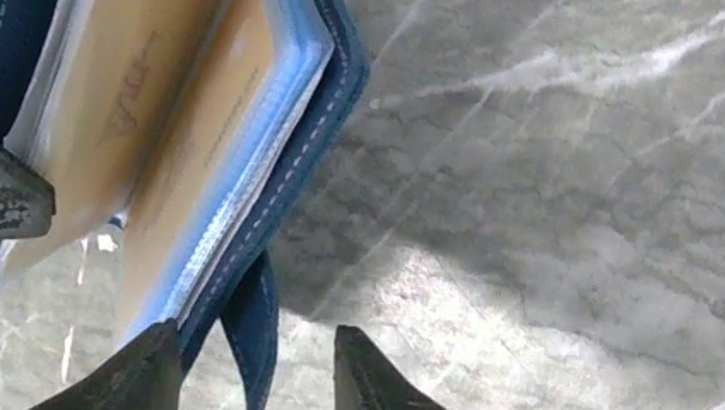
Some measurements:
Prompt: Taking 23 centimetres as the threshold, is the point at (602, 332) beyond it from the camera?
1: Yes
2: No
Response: 2

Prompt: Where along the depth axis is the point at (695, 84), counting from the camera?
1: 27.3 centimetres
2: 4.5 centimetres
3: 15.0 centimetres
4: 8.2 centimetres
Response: 3

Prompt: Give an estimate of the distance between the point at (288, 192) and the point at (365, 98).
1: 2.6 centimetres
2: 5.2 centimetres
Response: 2

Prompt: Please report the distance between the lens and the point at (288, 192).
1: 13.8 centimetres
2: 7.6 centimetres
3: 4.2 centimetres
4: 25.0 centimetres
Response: 1

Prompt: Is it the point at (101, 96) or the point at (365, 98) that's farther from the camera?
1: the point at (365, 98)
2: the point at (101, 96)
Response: 1

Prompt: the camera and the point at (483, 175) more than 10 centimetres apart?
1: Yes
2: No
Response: 1

